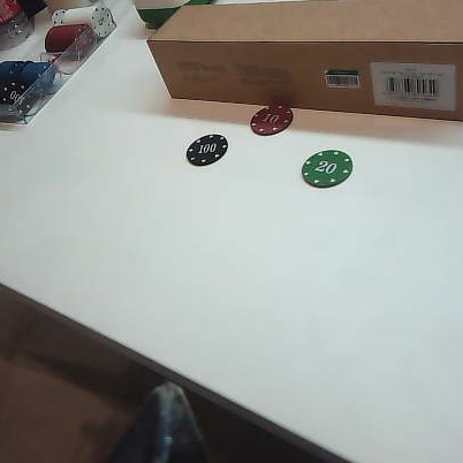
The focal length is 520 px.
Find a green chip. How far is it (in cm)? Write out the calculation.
Pixel: (326, 168)
Opposite edges: (302, 168), (351, 168)
Span in pixels = 351 - 302 = 49 px
True span ≈ 3.7 cm
Depth = focal length · true span / span in pixels = 520 · 3.7 / 49 = 39.3 cm
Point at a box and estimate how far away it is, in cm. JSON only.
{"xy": [389, 54], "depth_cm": 38.1}
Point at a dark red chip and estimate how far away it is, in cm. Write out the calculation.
Pixel: (274, 118)
Opposite edges: (251, 128), (292, 112)
Span in pixels = √((292 - 251)² + (128 - 112)²) = 44 px
True span ≈ 3.8 cm
Depth = focal length · true span / span in pixels = 520 · 3.8 / 44 = 44.9 cm
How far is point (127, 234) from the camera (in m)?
0.422
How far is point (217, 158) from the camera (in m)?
0.451
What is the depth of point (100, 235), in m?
0.432
